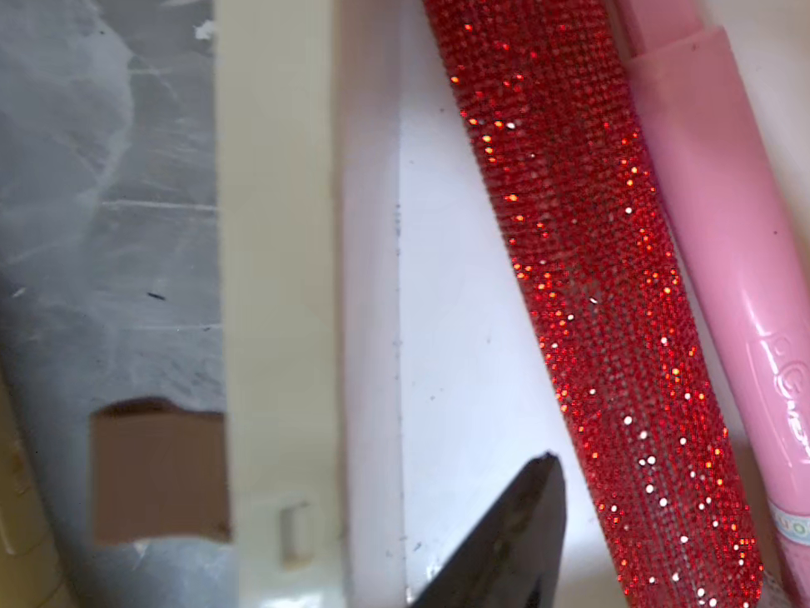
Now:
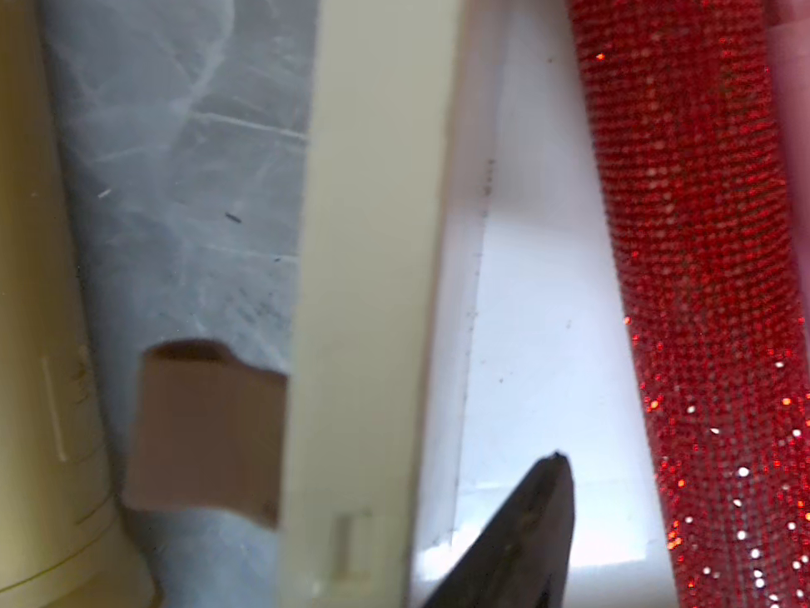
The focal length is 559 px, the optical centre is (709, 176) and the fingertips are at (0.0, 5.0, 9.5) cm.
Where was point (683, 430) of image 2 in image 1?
[589, 409]
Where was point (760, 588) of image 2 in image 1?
[672, 531]
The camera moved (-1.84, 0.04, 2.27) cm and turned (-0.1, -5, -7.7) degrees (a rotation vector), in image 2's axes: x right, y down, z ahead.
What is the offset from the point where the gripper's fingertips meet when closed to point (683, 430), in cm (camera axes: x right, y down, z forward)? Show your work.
In image 1: (589, 409)
Lens distortion: small
Corrected for the turn = (589, 409) rotated by (0.1, 5, 7.7) degrees = (610, 389)
Parallax in x = 610 - 683 = -73 px
Pixels from centre = 610 - 709 = -99 px
Depth = (focal length * move right - pixels from centre * move ahead) / parallax = (559 * (-1.84) - (-99) * 2.27) / (-73) = (-1028.56 - (-224.73)) / (-73) = -803.83 / (-73) = 11.0 cm
Right of the camera ~ -0.5 cm
Down from the camera ~ 4.7 cm
Offset = (right, down, depth) - fingertips = (-0.5, 4.7, 11.0) - (0.0, 5.0, 9.5) = (-0.5, -0.3, 1.5) cm
Would the fingertips close on that exact spot? maybe
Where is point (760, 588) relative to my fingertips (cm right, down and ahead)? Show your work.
In image 1: (672, 531)
Lens distortion: small
Corrected for the turn = (672, 531) rotated by (0.1, 5, 7.7) degrees = (674, 523)
Parallax in x = 674 - 760 = -86 px
Pixels from centre = 674 - 709 = -35 px
Depth = (focal length * move right - pixels from centre * move ahead) / parallax = (559 * (-1.84) - (-35) * 2.27) / (-86) = (-1028.56 - (-79.45)) / (-86) = -949.11 / (-86) = 11.0 cm
Right of the camera ~ 1.0 cm
Down from the camera ~ 7.6 cm
Offset = (right, down, depth) - fingertips = (1.0, 7.6, 11.0) - (0.0, 5.0, 9.5) = (1.0, 2.6, 1.5) cm
Would the fingertips close on that exact spot? no
